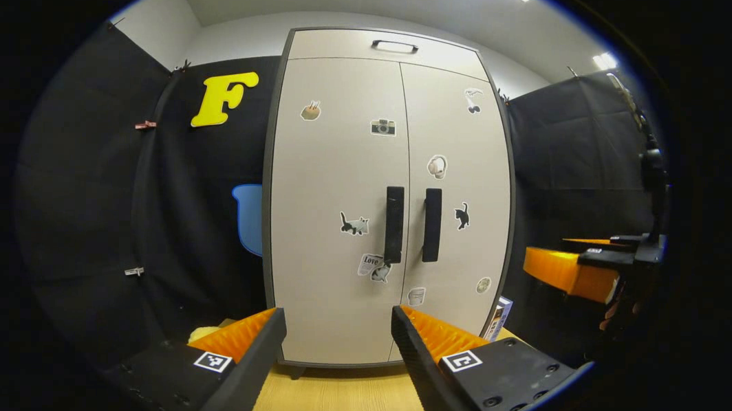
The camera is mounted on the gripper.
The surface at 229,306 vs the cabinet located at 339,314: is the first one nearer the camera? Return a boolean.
False

